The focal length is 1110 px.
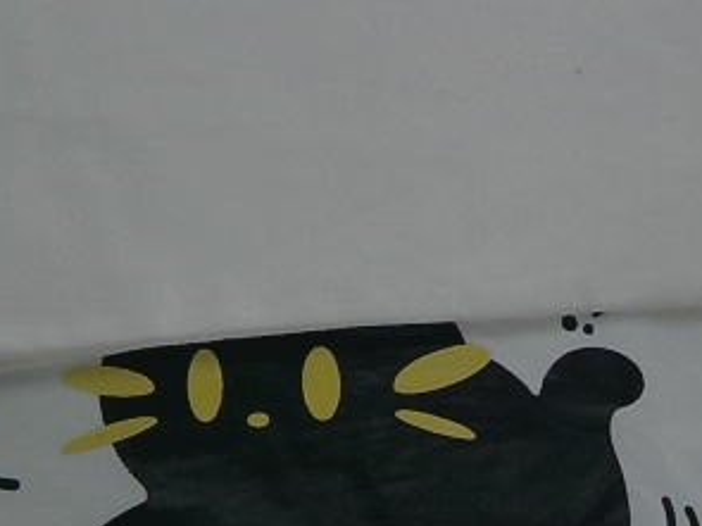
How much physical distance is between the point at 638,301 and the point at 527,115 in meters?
0.064

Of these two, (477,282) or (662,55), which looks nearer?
(477,282)

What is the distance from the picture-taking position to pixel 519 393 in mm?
307

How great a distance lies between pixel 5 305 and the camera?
0.291 metres

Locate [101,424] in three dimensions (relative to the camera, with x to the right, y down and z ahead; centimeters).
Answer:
(-6.2, 4.1, 28.8)

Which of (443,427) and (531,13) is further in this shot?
(531,13)

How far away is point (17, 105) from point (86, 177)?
1.04 inches

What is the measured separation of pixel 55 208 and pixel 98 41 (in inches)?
1.93

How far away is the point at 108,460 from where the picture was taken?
285mm

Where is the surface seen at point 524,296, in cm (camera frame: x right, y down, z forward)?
(4.9, 1.0, 31.2)

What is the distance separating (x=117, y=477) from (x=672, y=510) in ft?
0.493

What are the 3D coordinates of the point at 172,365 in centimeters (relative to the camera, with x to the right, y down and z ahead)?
(-4.6, 2.7, 29.5)

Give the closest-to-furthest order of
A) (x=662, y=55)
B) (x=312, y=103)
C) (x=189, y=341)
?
1. (x=189, y=341)
2. (x=312, y=103)
3. (x=662, y=55)

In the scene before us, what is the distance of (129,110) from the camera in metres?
0.309

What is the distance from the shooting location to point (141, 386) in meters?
0.292

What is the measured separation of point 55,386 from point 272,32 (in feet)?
0.378

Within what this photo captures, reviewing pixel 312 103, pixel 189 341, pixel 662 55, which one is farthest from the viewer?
pixel 662 55

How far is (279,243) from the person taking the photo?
304 mm

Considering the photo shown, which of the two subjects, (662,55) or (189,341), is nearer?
(189,341)

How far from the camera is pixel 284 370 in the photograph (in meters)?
0.299

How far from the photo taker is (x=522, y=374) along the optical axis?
0.308 meters

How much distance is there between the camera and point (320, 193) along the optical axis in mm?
310

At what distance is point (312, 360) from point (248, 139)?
0.064m
